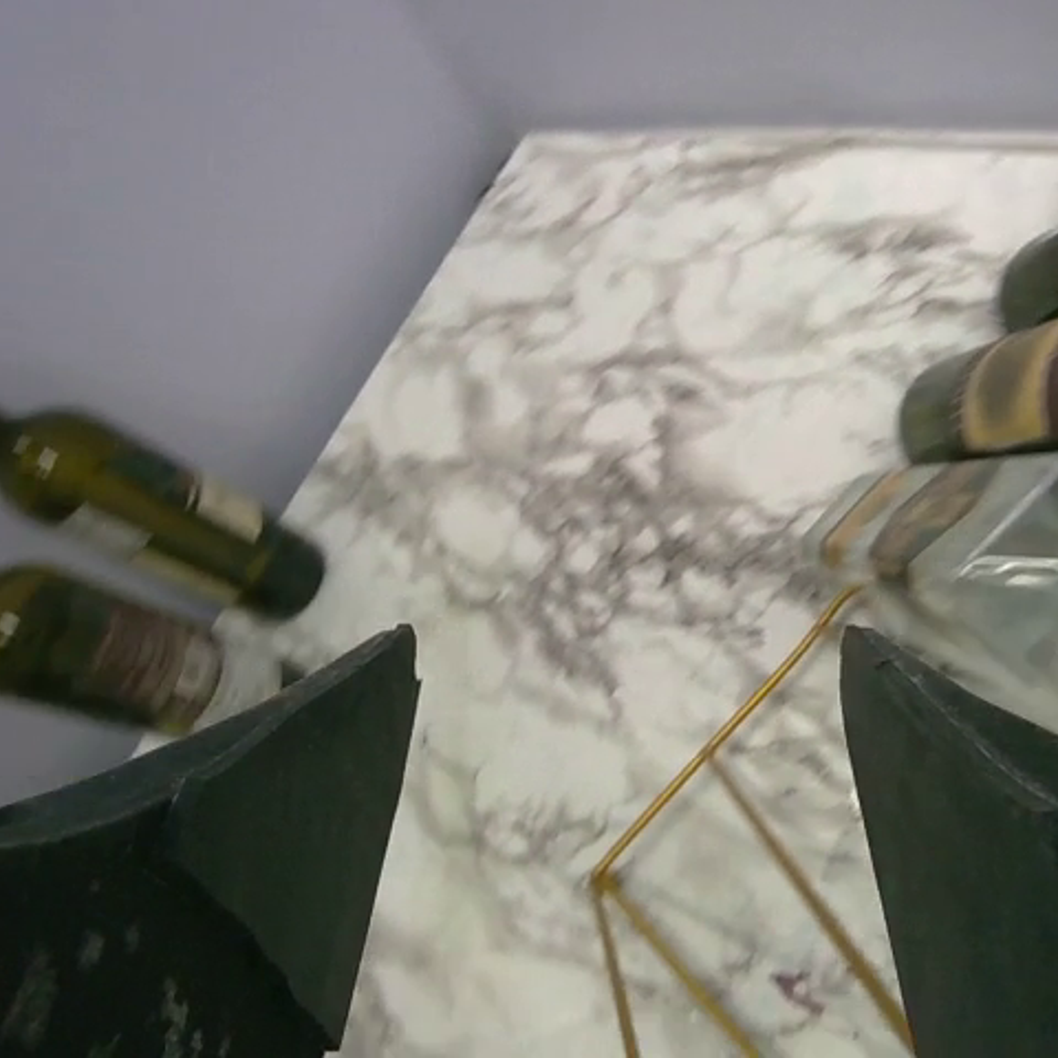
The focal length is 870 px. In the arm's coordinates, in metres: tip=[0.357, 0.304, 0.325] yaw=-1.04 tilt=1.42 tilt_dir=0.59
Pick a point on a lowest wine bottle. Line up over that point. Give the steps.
Lowest wine bottle: at (1028, 571)
Spot straight below the gripper: (925, 890)
Offset right in the image ~ 0.070 m
Offset up in the image ~ 0.058 m
Image right, in the arm's axes = (cos(yaw), sin(yaw)) = (cos(-1.04), sin(-1.04)) = (0.506, -0.862)
Image up, in the arm's axes = (-sin(yaw), cos(yaw)) = (0.862, 0.506)
Move = offset right * image right + offset up * image up = 0.070 * (0.506, -0.862) + 0.058 * (0.862, 0.506) = (0.085, -0.031) m
Goal = tip + move = (0.357, 0.304) + (0.085, -0.031) = (0.442, 0.273) m
Length of the move = sqrt(0.085**2 + (-0.031)**2) = 0.090 m
Lined up before moving (within 0.02 m)? 0.090 >= 0.02, so no
